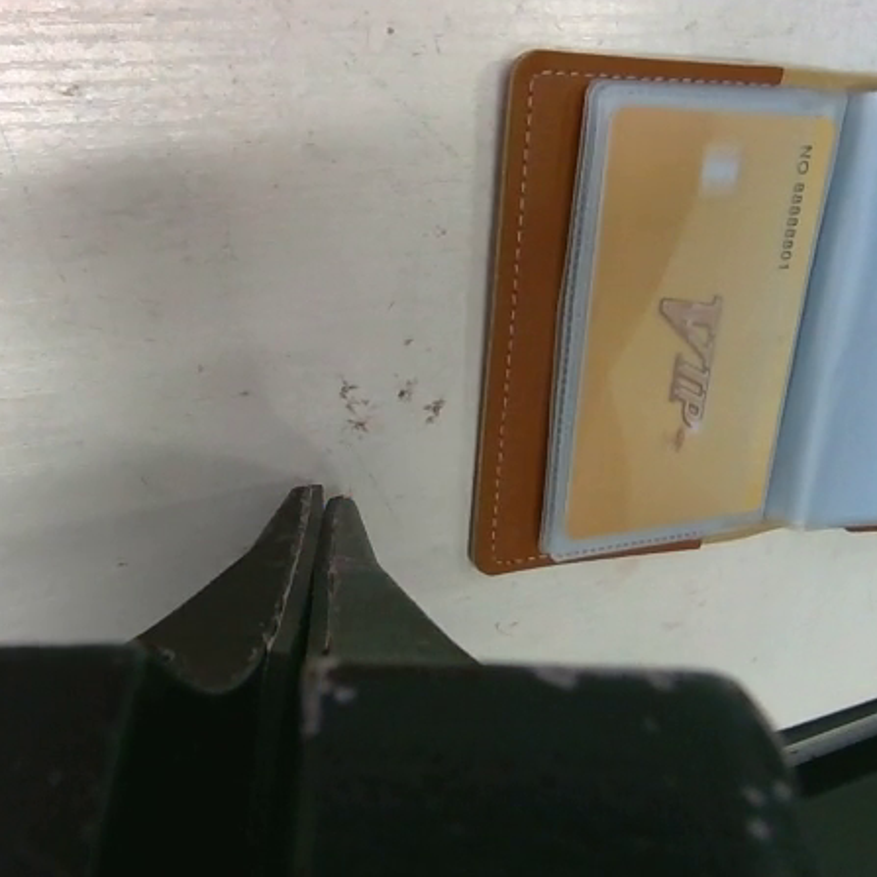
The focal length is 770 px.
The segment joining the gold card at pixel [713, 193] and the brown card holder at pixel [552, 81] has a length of four centimetres.
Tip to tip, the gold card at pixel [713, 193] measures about eight centimetres.
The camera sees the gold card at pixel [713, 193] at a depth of fifteen centimetres.
